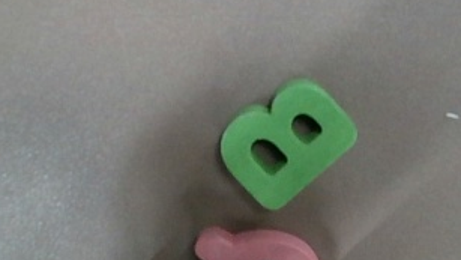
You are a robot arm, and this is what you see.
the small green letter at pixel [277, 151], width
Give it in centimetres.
Something like 3.1 cm.
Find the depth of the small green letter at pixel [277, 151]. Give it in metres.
Estimated at 0.149 m.
